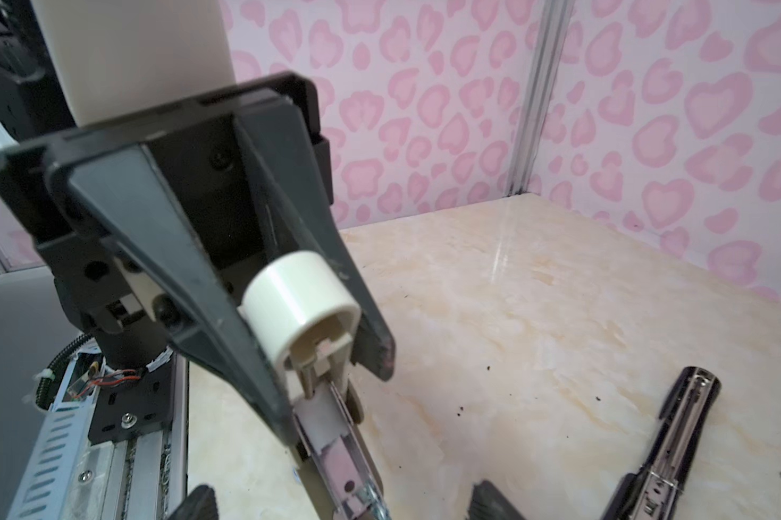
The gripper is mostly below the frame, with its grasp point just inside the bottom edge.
> left or right of the gripper, the long black stapler at (651, 487)?
a: left
b: right
b
> Is the gripper pointing at the small cream stapler at (300, 299) tightly enough, meaning within 3cm?
a: Yes
b: No
b
